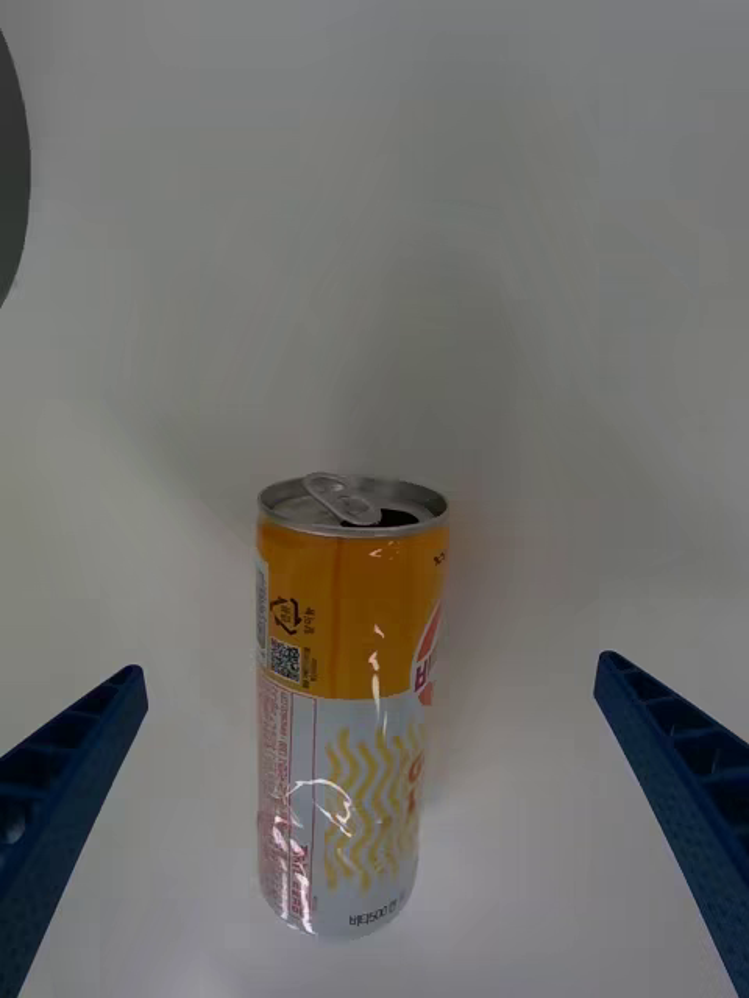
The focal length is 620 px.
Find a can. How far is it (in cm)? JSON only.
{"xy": [350, 601], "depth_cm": 14.9}
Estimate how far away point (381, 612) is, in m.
0.151
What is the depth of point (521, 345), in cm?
16.8
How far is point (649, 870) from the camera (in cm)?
19.4
